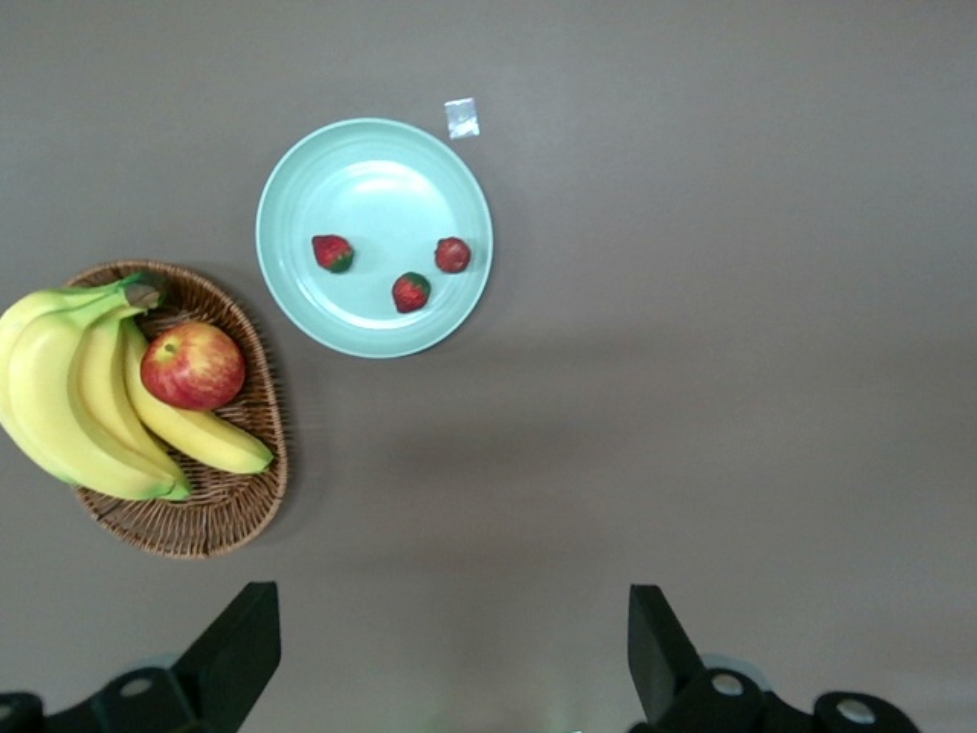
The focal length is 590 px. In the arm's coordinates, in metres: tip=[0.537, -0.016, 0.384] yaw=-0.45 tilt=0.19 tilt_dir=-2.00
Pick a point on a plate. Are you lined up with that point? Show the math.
Plate: at (382, 184)
Going straight down, the gripper lands at: (479, 325)
Gap right in the picture: about -0.081 m
Gap up in the picture: about 0.125 m
Picture right, in the arm's axes = (cos(yaw), sin(yaw)) = (cos(-0.45), sin(-0.45)) = (0.900, -0.435)
Picture up, in the arm's axes = (-sin(yaw), cos(yaw)) = (0.435, 0.900)
Move = gap right * picture right + gap up * picture up = -0.081 * (0.900, -0.435) + 0.125 * (0.435, 0.900) = (-0.019, 0.148) m
Target = tip + move = (0.537, -0.016) + (-0.019, 0.148) = (0.518, 0.132) m
Distance to move = sqrt((-0.019)^2 + 0.148^2) = 0.149 m
Lined up (within 0.02 m)? 0.149 >= 0.02, so no
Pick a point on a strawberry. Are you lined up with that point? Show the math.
Strawberry: at (412, 289)
Going straight down, the gripper lands at: (479, 325)
Gap right in the picture: about -0.055 m
Gap up in the picture: about 0.039 m
Picture right, in the arm's axes = (cos(yaw), sin(yaw)) = (cos(-0.45), sin(-0.45)) = (0.900, -0.435)
Picture up, in the arm's axes = (-sin(yaw), cos(yaw)) = (0.435, 0.900)
Move = gap right * picture right + gap up * picture up = -0.055 * (0.900, -0.435) + 0.039 * (0.435, 0.900) = (-0.033, 0.059) m
Target = tip + move = (0.537, -0.016) + (-0.033, 0.059) = (0.504, 0.043) m
Distance to move = sqrt((-0.033)^2 + 0.059^2) = 0.068 m
Lined up (within 0.02 m)? 0.068 >= 0.02, so no
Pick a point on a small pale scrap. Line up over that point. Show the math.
Small pale scrap: at (463, 115)
Going straight down, the gripper lands at: (479, 325)
Gap right in the picture: about -0.009 m
Gap up in the picture: about 0.180 m
Picture right, in the arm's axes = (cos(yaw), sin(yaw)) = (cos(-0.45), sin(-0.45)) = (0.900, -0.435)
Picture up, in the arm's axes = (-sin(yaw), cos(yaw)) = (0.435, 0.900)
Move = gap right * picture right + gap up * picture up = -0.009 * (0.900, -0.435) + 0.180 * (0.435, 0.900) = (0.070, 0.166) m
Target = tip + move = (0.537, -0.016) + (0.070, 0.166) = (0.607, 0.150) m
Distance to move = sqrt(0.070^2 + 0.166^2) = 0.180 m
Lined up before the move (within 0.02 m)? 0.180 >= 0.02, so no
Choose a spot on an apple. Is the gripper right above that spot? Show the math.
Apple: at (191, 367)
Going straight down, the gripper lands at: (479, 325)
Gap right in the picture: about -0.231 m
Gap up in the picture: about -0.014 m
Picture right, in the arm's axes = (cos(yaw), sin(yaw)) = (cos(-0.45), sin(-0.45)) = (0.900, -0.435)
Picture up, in the arm's axes = (-sin(yaw), cos(yaw)) = (0.435, 0.900)
Move = gap right * picture right + gap up * picture up = -0.231 * (0.900, -0.435) + (-0.014) * (0.435, 0.900) = (-0.214, 0.088) m
Target = tip + move = (0.537, -0.016) + (-0.214, 0.088) = (0.323, 0.072) m
Distance to move = sqrt((-0.214)^2 + 0.088^2) = 0.231 m
Lined up (within 0.02 m)? 0.231 >= 0.02, so no
